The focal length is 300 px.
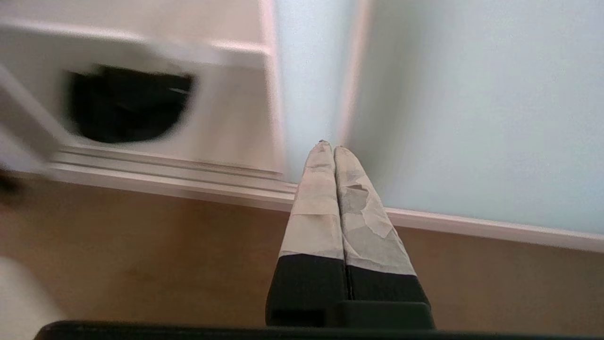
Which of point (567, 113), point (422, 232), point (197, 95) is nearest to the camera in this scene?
point (567, 113)

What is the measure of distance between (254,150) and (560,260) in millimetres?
1071

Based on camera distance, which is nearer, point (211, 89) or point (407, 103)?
point (407, 103)

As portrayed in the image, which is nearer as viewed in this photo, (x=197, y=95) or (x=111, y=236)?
(x=111, y=236)

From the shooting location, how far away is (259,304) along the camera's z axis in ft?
2.806

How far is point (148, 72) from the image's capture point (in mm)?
1194

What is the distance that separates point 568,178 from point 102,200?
1.359 m

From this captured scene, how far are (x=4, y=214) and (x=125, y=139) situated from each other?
464mm

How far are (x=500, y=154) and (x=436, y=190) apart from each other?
0.188 m

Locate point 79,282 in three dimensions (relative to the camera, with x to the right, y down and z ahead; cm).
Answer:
(-65.4, 32.3, 87.3)

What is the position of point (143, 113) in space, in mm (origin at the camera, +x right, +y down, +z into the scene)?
(-539, -194, 1012)

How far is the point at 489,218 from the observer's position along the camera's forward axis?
36.21 inches

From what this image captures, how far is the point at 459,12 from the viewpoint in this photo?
448 millimetres

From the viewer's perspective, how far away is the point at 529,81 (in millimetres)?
529

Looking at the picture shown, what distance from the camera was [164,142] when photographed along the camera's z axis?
1.056m

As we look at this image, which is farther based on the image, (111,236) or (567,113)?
(111,236)

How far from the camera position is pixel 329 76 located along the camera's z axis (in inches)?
23.36

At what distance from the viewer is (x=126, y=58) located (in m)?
1.133

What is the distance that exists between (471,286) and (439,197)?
31.1cm

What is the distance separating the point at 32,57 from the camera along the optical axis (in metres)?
0.852

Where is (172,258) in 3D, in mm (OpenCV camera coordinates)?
(-401, 265, 921)

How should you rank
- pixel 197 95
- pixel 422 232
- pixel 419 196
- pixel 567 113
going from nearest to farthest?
pixel 567 113 → pixel 419 196 → pixel 422 232 → pixel 197 95

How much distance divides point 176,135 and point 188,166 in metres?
0.141
